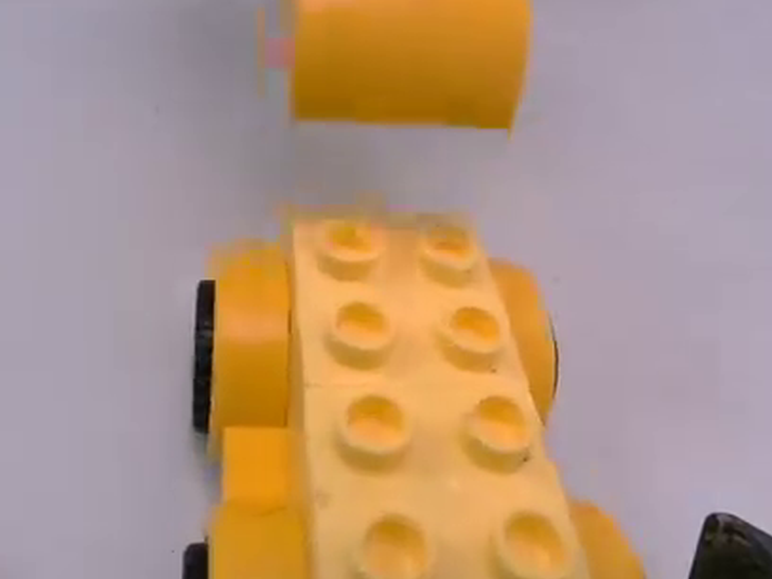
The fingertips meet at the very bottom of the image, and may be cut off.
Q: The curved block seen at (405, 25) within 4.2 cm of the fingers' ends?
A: no
